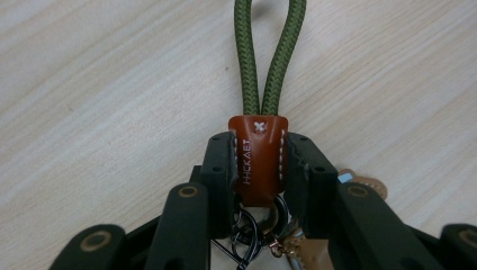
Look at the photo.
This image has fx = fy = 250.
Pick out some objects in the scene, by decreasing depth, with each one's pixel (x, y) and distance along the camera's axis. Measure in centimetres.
1. brown leather tag: [260, 147]; 10.8 cm
2. brown leather tag: [305, 253]; 10.7 cm

